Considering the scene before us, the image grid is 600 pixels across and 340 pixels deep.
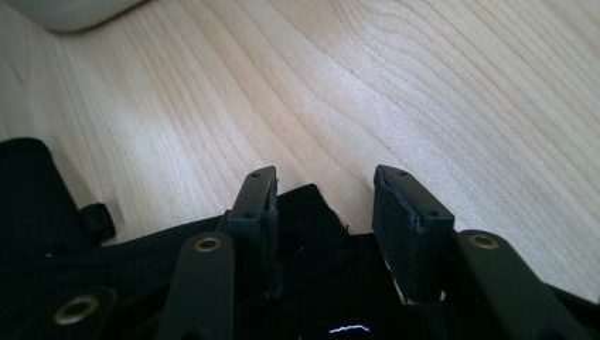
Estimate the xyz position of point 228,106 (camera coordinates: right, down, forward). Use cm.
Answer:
(-2.9, -2.6, 12.7)

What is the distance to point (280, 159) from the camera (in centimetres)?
12.0

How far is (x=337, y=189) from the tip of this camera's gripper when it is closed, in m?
0.006

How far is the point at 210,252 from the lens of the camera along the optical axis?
64mm

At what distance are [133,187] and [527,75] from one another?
16.1cm

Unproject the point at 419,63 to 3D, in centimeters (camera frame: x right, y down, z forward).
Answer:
(4.8, -4.3, 12.4)

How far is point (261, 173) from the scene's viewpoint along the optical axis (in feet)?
0.300

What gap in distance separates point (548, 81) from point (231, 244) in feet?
0.430

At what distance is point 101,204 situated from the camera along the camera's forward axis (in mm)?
119

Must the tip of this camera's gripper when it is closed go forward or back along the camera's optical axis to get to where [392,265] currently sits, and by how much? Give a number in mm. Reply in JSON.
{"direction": "back", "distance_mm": 31}

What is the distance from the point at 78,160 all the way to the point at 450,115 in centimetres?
15.2

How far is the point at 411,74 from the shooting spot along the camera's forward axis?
0.123m

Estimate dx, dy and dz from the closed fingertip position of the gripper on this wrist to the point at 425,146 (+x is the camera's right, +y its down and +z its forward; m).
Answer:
(0.038, -0.015, 0.003)

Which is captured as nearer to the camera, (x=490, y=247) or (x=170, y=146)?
(x=490, y=247)

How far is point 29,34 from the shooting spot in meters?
0.146

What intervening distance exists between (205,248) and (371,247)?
49 millimetres

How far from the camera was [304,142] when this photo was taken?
120mm

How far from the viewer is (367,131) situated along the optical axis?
0.390 ft

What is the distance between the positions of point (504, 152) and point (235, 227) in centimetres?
10.1

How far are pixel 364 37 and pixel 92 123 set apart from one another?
0.121m

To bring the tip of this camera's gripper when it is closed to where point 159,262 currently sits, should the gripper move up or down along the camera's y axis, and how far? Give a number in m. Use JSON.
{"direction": "down", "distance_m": 0.021}

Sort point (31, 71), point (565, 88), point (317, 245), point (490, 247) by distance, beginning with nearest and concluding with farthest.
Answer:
point (490, 247), point (317, 245), point (565, 88), point (31, 71)

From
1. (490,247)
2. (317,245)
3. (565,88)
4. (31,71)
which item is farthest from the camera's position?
(31,71)

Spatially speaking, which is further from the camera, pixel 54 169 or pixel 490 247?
pixel 54 169

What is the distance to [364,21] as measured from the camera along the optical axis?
13.0 centimetres

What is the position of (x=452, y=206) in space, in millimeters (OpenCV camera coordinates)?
(55, 13, 110)
